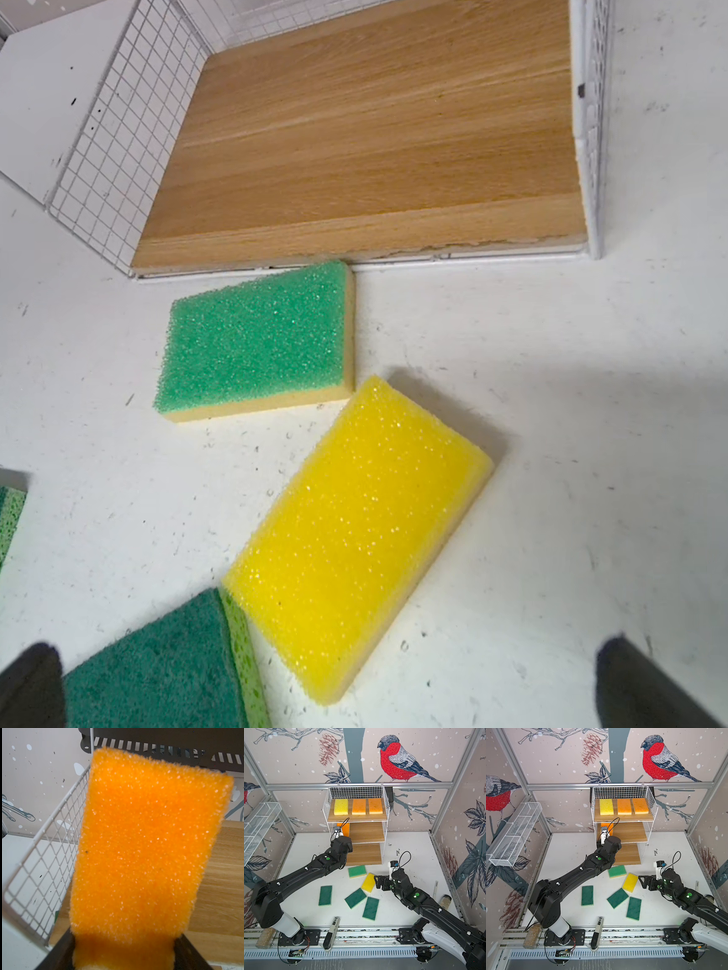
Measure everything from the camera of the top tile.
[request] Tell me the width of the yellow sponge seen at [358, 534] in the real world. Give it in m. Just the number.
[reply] 0.071
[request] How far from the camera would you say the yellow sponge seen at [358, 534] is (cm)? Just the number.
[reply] 24.2
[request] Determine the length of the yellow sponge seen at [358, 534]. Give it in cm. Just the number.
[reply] 11.3
